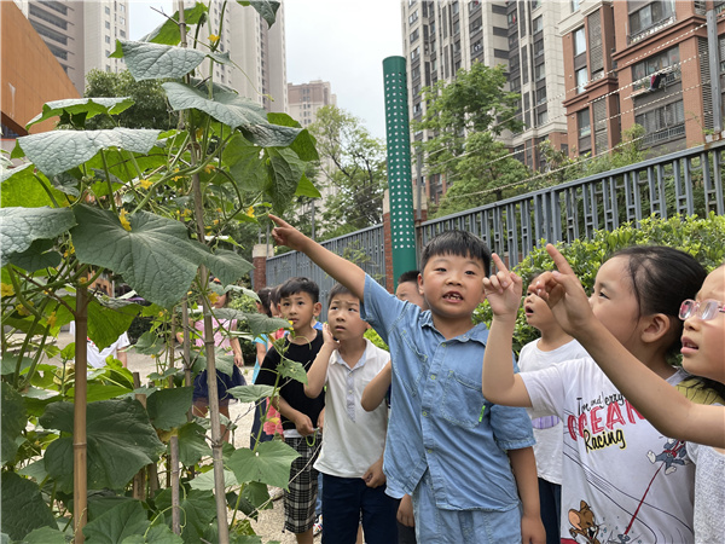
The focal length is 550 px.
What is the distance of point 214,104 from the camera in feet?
3.02

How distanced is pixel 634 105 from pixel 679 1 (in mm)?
6259

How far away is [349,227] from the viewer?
2697 centimetres

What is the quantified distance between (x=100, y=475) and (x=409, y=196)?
4987mm

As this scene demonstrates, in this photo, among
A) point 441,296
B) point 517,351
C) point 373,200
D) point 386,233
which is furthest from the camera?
point 373,200

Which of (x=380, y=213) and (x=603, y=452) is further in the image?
(x=380, y=213)

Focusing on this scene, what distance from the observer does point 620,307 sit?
1.41 m

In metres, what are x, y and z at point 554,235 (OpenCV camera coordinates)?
(1.79, -0.34, 5.13)

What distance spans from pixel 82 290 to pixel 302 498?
200cm

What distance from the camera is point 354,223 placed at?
28141 millimetres

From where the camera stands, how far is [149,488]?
1441 millimetres

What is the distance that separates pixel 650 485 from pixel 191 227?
1.28 meters

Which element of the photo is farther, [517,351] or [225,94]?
[517,351]

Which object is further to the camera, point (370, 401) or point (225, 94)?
point (370, 401)

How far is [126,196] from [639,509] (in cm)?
137

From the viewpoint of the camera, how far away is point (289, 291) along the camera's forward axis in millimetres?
2971

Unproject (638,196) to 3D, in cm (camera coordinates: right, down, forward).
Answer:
(222, -61, 443)

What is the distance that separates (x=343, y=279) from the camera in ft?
5.52

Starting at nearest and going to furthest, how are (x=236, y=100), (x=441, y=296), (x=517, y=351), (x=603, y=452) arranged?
(x=236, y=100) → (x=603, y=452) → (x=441, y=296) → (x=517, y=351)

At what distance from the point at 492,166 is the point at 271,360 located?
2038cm

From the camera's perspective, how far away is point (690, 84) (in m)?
24.4

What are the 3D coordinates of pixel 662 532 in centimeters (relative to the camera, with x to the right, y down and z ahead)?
(70, 61, 128)

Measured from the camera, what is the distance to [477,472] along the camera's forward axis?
1567mm
